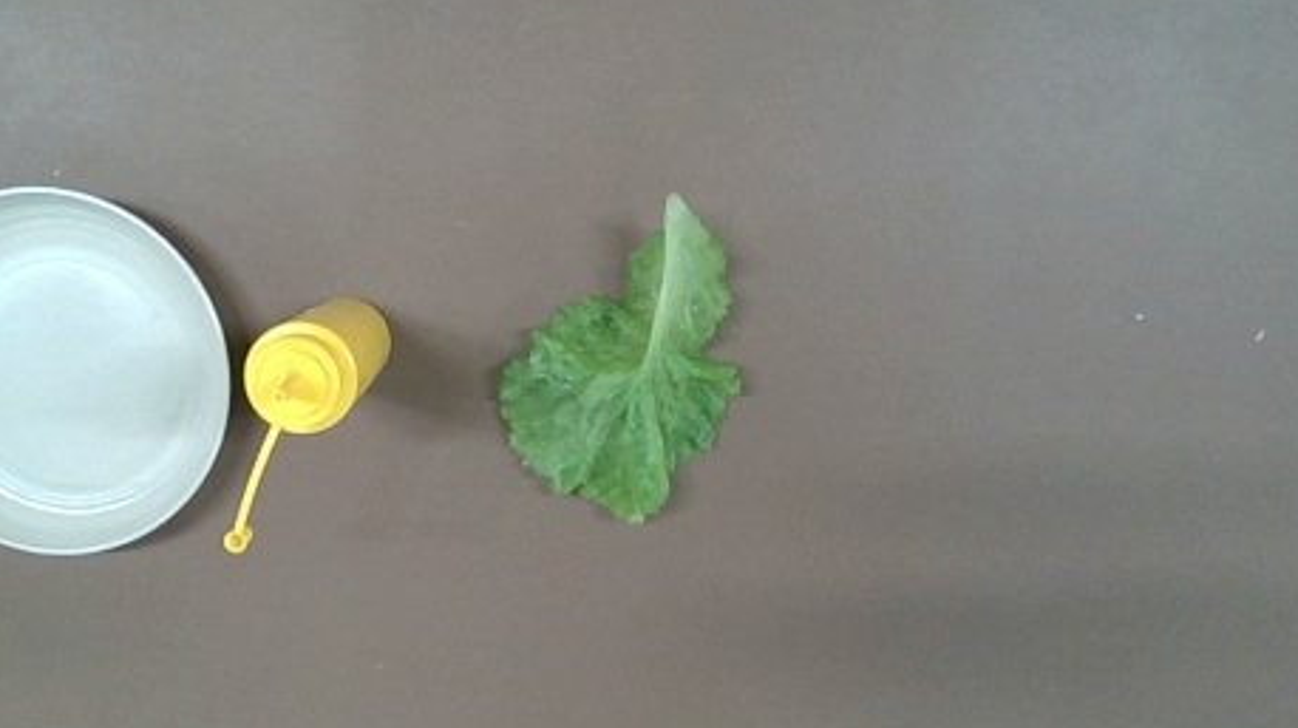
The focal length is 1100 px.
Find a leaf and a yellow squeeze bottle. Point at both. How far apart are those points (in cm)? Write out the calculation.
Leaf: pixel (613, 397), depth ≈ 57.8 cm
Yellow squeeze bottle: pixel (310, 366), depth ≈ 44.6 cm
Gap in the image plane ≈ 13.7 cm
Depth gap = 57.8 - 44.6 = 13.2 cm
Distance = √(gap in the image plane² + depth gap²) = √(13.7² + 13.2²) = 19.0 cm
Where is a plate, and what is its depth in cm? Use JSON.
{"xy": [46, 341], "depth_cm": 59.8}
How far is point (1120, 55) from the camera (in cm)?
55.6
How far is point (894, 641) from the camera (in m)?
0.61
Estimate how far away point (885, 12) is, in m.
0.56
